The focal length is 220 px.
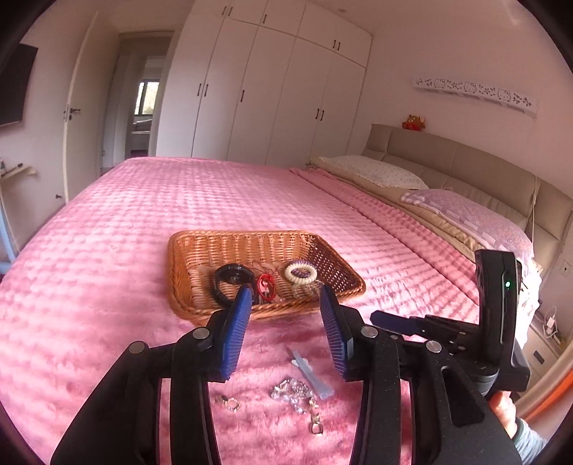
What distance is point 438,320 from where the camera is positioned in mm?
187

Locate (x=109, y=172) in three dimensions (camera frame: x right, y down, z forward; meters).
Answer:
(-0.827, -0.301, 0.751)

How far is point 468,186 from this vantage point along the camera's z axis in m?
1.034

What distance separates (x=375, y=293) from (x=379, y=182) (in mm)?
890

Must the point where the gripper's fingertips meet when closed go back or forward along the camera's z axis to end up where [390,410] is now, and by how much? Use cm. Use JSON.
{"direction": "back", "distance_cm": 9.1}

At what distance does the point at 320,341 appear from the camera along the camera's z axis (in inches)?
11.21

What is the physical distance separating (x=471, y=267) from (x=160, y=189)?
3.771ft

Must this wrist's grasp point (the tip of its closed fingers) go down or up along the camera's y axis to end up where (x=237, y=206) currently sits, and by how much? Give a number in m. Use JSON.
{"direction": "up", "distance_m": 0.126}

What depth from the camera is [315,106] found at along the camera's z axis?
6.728ft

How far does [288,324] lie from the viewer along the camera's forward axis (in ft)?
0.993

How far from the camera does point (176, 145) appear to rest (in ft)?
5.708

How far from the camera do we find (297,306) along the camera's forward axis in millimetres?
262

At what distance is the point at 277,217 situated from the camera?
660mm

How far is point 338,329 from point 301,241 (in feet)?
1.238

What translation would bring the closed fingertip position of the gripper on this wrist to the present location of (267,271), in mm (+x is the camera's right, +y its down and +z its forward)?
(-34, 27, 261)

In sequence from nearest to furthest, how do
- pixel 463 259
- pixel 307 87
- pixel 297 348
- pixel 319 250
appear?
pixel 297 348
pixel 319 250
pixel 463 259
pixel 307 87

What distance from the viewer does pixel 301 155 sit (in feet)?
7.504

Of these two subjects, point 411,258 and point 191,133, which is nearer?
point 411,258

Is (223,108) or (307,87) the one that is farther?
(307,87)

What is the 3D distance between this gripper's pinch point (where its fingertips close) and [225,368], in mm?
69

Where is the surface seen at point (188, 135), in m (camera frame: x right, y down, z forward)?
(-0.900, -0.942, 1.741)

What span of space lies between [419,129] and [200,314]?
203.2 cm

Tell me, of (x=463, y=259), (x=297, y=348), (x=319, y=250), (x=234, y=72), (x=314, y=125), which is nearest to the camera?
(x=297, y=348)

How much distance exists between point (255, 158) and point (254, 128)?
1.026ft

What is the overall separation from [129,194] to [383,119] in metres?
2.264

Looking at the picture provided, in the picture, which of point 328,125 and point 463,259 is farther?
point 328,125

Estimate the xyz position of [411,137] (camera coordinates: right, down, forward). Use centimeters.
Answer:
(101.5, -80.7, 145.1)
